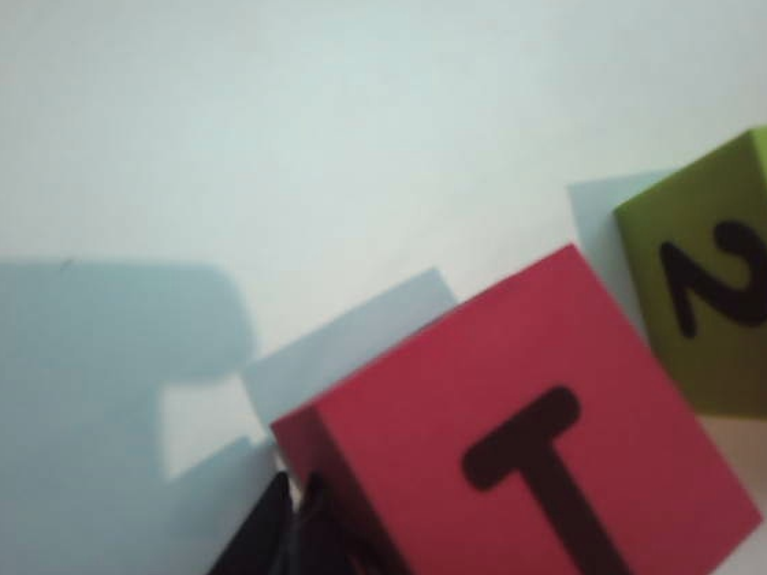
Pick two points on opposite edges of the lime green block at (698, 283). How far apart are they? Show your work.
Actual size ≈ 5.2 cm
Opposite edges: (698, 160), (698, 409)
Size in the image = 409 - 160 = 249 px
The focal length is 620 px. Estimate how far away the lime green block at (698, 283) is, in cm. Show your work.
Distance from the camera = focal length × actual size / size in the image = 620 × 5.2 / 249 = 12.9 cm
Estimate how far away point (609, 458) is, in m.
0.087
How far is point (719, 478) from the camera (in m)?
0.090
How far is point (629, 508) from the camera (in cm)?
8.6
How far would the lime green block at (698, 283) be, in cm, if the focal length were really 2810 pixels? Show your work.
Distance from the camera = focal length × actual size / size in the image = 2810 × 5.2 / 249 = 58.7 cm
